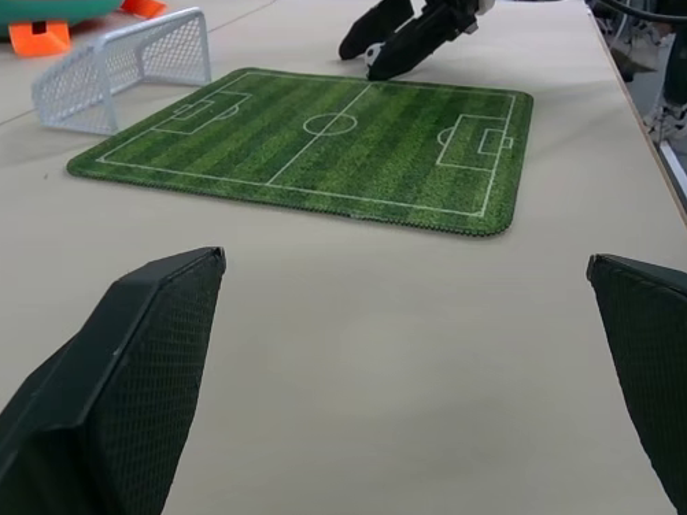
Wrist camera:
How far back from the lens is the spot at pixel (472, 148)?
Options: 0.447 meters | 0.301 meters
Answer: 0.301 meters
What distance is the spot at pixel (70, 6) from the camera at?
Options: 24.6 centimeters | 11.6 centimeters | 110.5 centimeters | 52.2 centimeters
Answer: 52.2 centimeters
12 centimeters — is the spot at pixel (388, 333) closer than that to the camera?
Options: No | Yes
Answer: No
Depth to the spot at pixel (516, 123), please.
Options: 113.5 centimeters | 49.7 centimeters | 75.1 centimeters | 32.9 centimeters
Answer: 32.9 centimeters
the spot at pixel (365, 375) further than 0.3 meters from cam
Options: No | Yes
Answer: No
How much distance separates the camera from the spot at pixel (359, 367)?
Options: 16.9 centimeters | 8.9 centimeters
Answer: 16.9 centimeters
